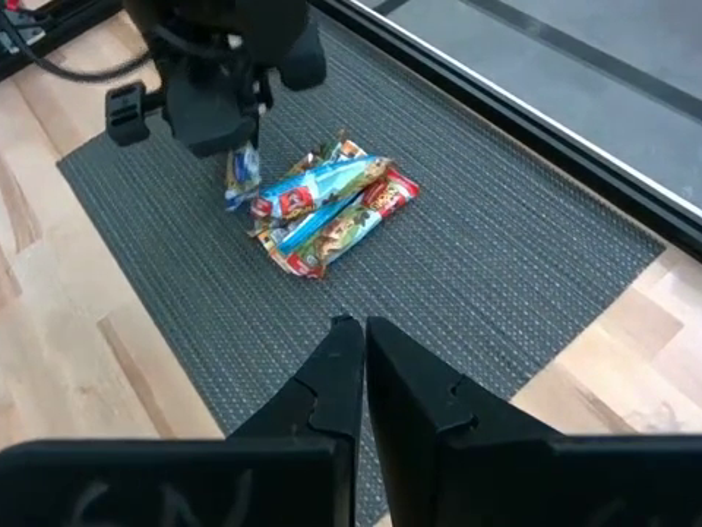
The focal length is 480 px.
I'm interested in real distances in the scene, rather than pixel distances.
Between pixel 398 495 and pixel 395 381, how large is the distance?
0.020 metres

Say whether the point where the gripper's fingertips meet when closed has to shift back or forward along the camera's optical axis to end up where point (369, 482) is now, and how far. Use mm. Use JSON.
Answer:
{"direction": "forward", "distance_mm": 217}

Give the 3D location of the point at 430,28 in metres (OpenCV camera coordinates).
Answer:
(0.296, -0.876, 1.785)

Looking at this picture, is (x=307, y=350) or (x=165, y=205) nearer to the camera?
(x=307, y=350)

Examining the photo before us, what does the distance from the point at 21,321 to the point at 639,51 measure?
189.8 centimetres

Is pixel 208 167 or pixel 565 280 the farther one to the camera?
pixel 208 167

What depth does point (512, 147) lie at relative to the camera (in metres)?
0.447

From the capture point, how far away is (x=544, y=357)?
1.159 feet

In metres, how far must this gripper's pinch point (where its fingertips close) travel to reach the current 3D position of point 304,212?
0.294

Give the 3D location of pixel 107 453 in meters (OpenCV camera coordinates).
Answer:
(-0.018, 0.014, 0.034)

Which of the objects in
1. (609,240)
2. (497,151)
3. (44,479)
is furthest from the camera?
(497,151)

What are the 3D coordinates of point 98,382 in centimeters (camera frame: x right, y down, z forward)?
(-20.9, 9.9, 38.2)

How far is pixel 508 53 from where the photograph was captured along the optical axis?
5.512 feet

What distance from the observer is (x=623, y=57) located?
63.61 inches

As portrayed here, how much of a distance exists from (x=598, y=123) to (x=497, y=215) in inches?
51.43

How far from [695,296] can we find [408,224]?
0.220 m

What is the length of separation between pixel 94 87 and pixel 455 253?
0.481 m

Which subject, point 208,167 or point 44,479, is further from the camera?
point 208,167

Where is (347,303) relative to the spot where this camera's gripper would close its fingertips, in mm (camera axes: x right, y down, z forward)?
(-8, 15, 282)

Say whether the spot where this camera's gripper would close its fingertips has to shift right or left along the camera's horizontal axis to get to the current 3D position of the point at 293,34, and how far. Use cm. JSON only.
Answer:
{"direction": "left", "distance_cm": 4.1}

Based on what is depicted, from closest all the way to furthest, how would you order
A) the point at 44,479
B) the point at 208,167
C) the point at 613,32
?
the point at 44,479, the point at 208,167, the point at 613,32

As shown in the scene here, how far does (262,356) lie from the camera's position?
0.378 meters

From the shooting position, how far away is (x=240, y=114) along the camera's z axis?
326mm

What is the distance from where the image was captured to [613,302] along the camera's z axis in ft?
1.205

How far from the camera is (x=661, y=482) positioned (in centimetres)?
3.7

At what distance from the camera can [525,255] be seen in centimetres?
39.4

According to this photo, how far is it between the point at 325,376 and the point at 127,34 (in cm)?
68.3
